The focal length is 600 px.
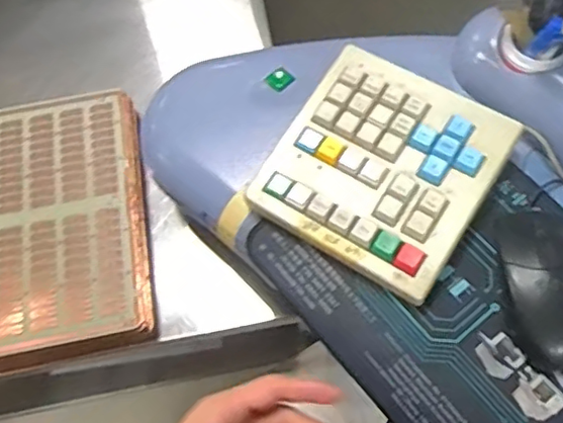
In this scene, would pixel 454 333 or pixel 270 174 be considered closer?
pixel 454 333

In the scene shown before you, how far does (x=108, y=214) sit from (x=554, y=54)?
41.0 centimetres

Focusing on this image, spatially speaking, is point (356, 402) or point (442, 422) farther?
point (356, 402)

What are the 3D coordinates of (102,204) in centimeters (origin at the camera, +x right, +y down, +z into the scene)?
(-16.9, -0.6, 58.3)

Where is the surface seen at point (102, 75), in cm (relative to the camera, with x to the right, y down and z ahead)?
(-19.5, -14.9, 67.4)

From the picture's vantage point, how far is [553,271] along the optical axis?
402 millimetres

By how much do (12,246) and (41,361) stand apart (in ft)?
0.359

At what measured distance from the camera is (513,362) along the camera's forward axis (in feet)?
1.353

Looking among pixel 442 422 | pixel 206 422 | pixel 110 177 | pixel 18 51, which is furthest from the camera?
pixel 18 51

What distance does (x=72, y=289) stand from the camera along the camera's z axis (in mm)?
553

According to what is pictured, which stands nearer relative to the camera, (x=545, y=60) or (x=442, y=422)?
(x=442, y=422)

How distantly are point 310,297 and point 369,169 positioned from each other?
10.6cm

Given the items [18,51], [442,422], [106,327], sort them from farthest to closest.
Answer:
[18,51] > [106,327] > [442,422]

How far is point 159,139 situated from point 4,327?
21.4cm

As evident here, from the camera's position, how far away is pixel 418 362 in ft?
1.379

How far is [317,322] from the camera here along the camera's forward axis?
45.1 cm

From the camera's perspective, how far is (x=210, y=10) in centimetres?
74.7

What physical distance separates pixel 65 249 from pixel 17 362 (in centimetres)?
10.7

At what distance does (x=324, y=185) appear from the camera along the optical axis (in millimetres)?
457

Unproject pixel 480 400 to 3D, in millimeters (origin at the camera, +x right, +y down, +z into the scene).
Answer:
(135, 128, 403)

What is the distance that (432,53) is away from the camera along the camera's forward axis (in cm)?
53.2

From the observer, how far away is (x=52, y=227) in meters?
0.580

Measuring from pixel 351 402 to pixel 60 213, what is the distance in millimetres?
340
